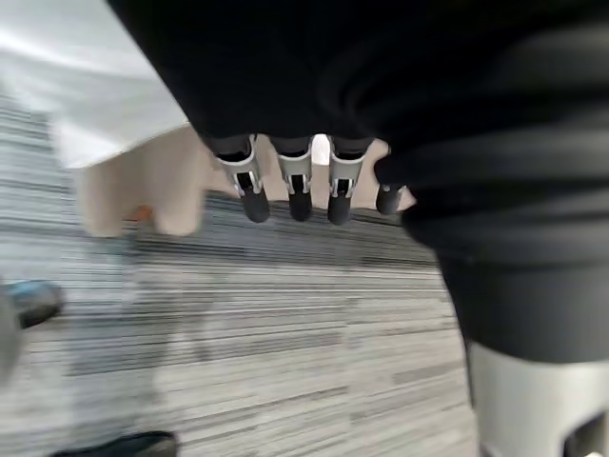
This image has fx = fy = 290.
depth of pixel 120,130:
0.175m
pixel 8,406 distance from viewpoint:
0.430m
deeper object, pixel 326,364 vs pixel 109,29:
pixel 326,364
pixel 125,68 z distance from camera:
0.142m
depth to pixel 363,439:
0.779m
